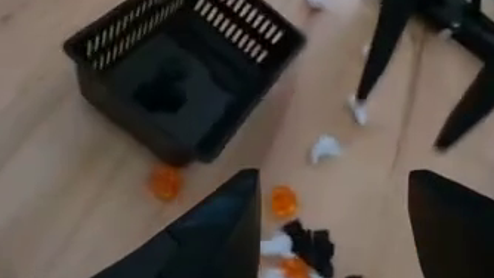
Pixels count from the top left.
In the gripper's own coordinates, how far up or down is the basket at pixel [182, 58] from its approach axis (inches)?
down: 1.5 inches

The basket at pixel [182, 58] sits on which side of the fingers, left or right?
left

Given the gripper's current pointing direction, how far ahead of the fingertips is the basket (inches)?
about 11.1 inches

